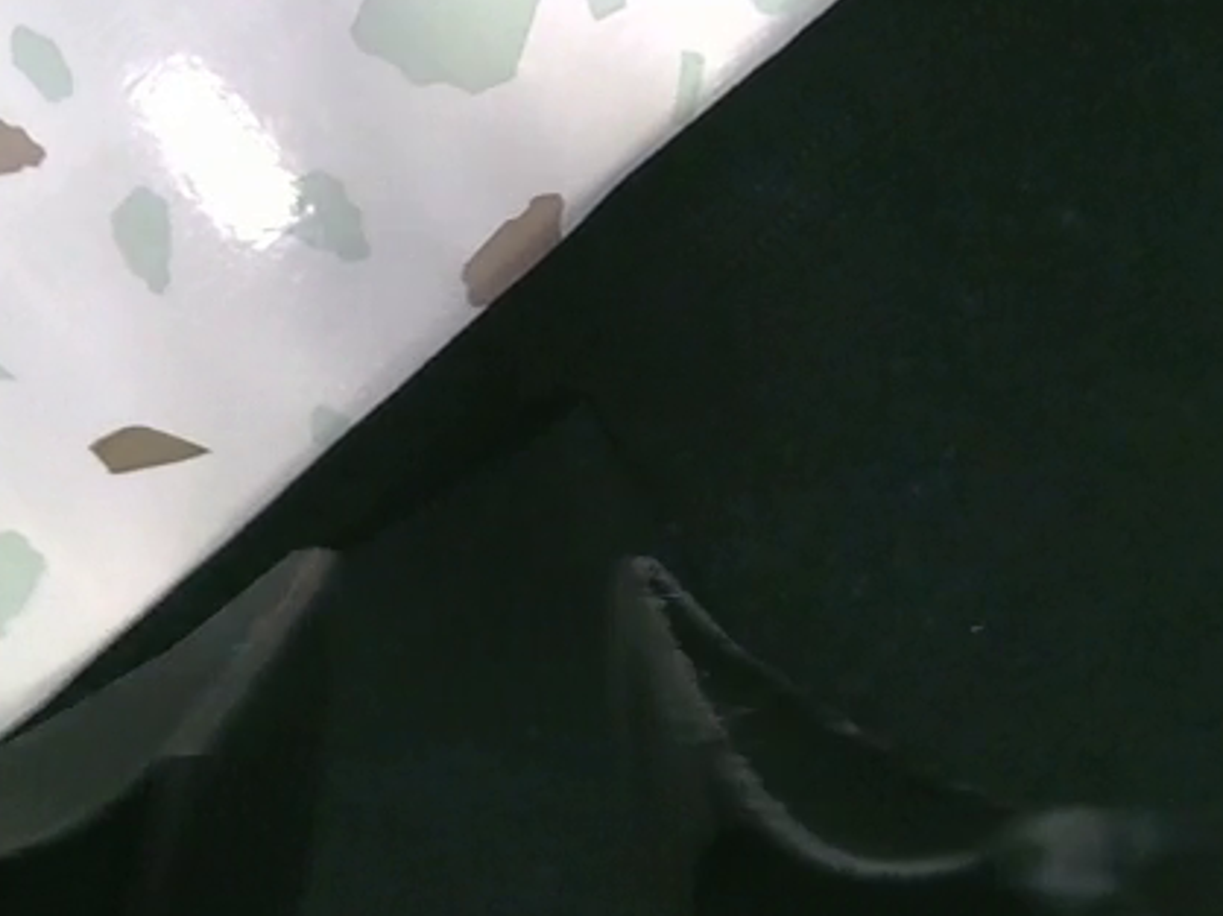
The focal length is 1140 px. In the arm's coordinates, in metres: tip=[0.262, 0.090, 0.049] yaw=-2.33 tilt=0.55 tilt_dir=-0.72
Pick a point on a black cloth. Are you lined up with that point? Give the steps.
Black cloth: pixel (1007, 349)
Going straight down, the gripper lands at: (489, 474)
Error right in the picture ≈ 0.081 m
Error up in the picture ≈ 0.022 m
Picture right, in the arm's axes = (cos(yaw), sin(yaw)) = (cos(-2.33), sin(-2.33)) = (-0.688, -0.725)
Picture up, in the arm's axes = (-sin(yaw), cos(yaw)) = (0.725, -0.688)
Move = error right · picture right + error up · picture up = 0.081 · (-0.688, -0.725) + 0.022 · (0.725, -0.688) = (-0.040, -0.074) m
New position = tip + move = (0.262, 0.090) + (-0.040, -0.074) = (0.222, 0.016) m
Distance to move = √((-0.040)² + (-0.074)²) = 0.084 m
Lined up (within 0.02 m)? 0.084 ≥ 0.02, so no
